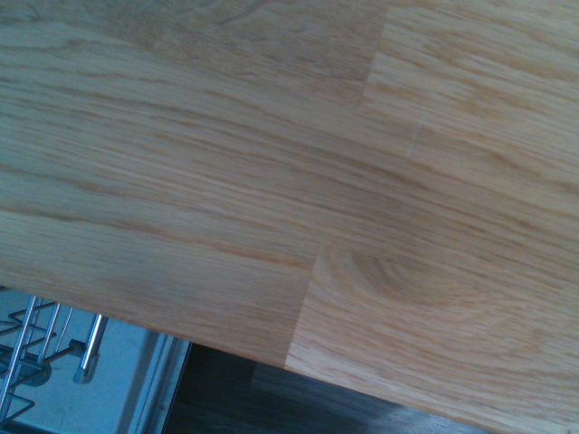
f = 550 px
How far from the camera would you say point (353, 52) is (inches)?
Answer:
8.6 inches.
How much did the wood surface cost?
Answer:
Can't tell from the photo
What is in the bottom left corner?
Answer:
A metal wire rack
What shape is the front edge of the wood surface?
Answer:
It is a straight edge.
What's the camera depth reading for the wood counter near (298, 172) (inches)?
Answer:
8.6 inches.
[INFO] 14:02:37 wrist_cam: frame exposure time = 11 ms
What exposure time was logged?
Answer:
The logged exposure time was 11 ms.
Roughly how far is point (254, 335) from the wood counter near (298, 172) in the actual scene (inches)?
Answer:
2.7 inches.
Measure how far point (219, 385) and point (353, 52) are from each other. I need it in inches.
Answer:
32.5 inches.
